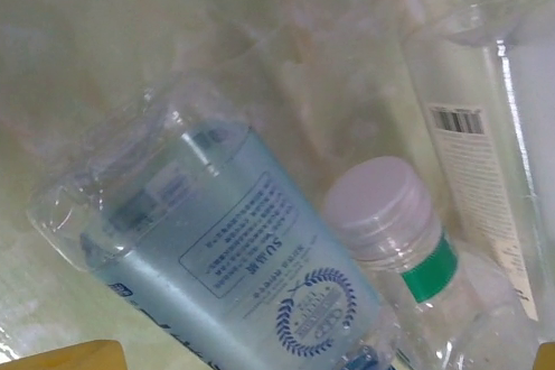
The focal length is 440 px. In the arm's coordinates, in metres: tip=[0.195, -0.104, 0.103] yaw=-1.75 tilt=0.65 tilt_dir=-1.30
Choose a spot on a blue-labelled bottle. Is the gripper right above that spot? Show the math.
Blue-labelled bottle: at (175, 205)
Going straight down, the gripper lands at: (262, 284)
Error right in the image ≈ -0.021 m
Error up in the image ≈ 0.025 m
Image right, in the arm's axes = (cos(yaw), sin(yaw)) = (cos(-1.75), sin(-1.75)) = (-0.178, -0.984)
Image up, in the arm's axes = (-sin(yaw), cos(yaw)) = (0.984, -0.178)
Move = error right × image right + error up × image up = -0.021 × (-0.178, -0.984) + 0.025 × (0.984, -0.178) = (0.028, 0.016) m
Target = tip + move = (0.195, -0.104) + (0.028, 0.016) = (0.223, -0.088) m
Distance to move = √(0.028² + 0.016²) = 0.032 m
Lined up (within 0.02 m)? 0.032 ≥ 0.02, so no
